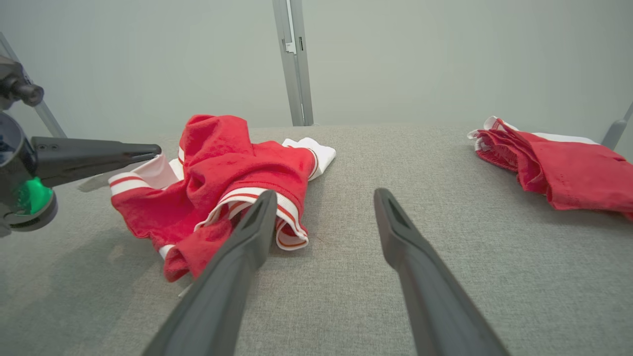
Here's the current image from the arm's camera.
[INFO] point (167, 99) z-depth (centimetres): 83.2
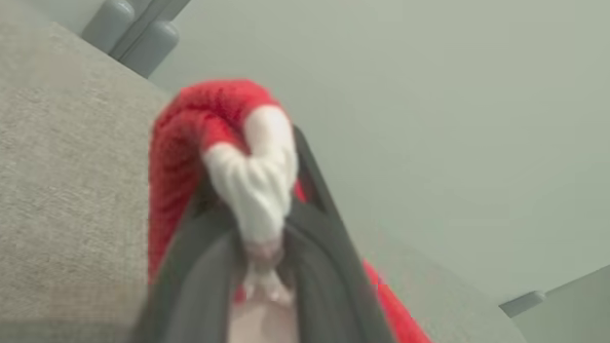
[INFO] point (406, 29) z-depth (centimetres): 64.5
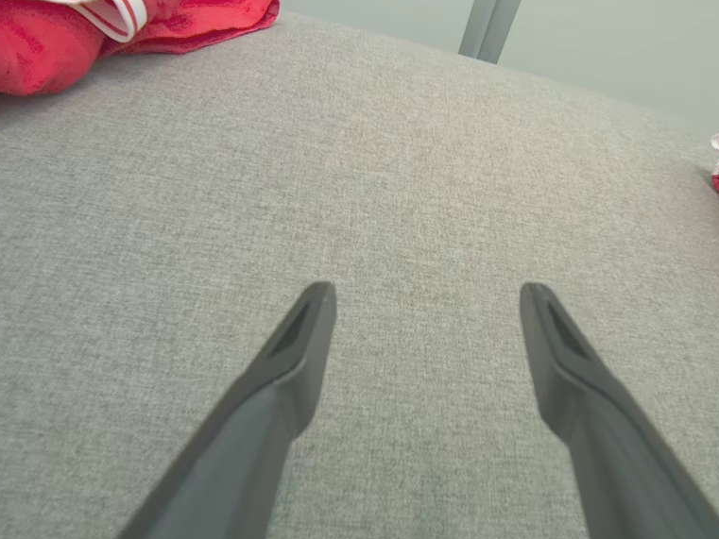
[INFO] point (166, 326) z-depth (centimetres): 16.3
